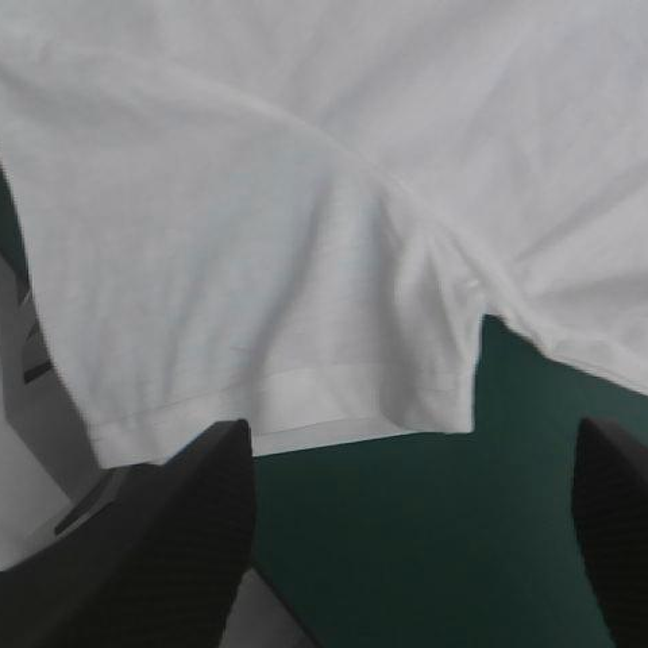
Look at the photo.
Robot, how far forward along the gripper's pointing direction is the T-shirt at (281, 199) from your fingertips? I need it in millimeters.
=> 169mm.
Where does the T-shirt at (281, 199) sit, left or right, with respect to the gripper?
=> Left.
